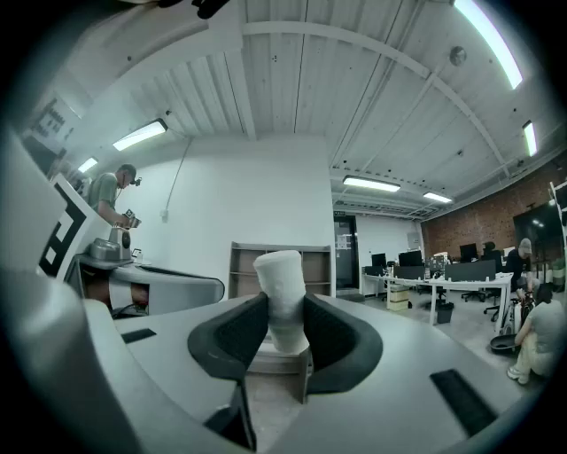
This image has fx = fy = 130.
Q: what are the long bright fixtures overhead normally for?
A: lighting up the room
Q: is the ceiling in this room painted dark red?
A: no, it's white
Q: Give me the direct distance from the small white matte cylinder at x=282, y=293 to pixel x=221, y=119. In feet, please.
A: ~7.2 ft
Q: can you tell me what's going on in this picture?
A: a gripper with dark fingertips holds a whitish, roll-like object in a workshop-style office, with a few people, desks and monitors in the background.
